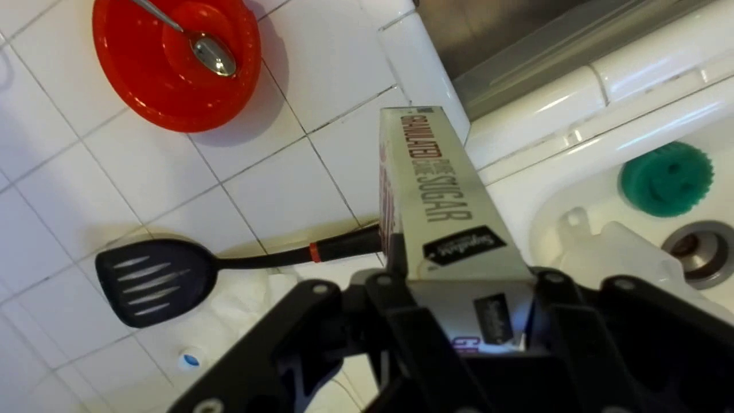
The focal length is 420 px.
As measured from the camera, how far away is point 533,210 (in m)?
0.42

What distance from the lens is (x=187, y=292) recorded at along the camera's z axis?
0.50 metres

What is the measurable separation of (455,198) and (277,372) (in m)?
0.10

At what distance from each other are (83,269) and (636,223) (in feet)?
2.50

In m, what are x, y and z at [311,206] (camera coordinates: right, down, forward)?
(-0.064, -0.003, 0.456)

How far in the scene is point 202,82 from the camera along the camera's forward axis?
1.365 ft

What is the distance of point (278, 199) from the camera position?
45.9 cm

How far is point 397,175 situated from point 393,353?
0.346ft

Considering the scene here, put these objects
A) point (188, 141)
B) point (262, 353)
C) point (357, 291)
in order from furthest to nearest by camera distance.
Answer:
point (188, 141), point (357, 291), point (262, 353)

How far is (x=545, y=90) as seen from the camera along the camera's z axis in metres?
0.39

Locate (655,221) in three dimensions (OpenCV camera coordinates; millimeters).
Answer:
(420, 17, 619)

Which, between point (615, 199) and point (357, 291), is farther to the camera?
point (615, 199)

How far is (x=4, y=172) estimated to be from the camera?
1.628 ft

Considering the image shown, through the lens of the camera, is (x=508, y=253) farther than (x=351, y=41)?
No

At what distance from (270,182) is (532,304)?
1.211ft

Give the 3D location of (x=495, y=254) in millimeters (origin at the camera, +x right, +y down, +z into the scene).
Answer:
(40, 14, 134)

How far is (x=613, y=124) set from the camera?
0.39 metres

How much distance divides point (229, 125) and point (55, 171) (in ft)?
0.74

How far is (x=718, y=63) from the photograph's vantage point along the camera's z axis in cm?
36.1

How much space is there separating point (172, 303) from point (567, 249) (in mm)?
550

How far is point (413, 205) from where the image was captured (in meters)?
0.16

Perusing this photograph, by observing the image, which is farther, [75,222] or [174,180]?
[75,222]

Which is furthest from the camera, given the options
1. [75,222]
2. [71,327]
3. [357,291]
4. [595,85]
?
[71,327]
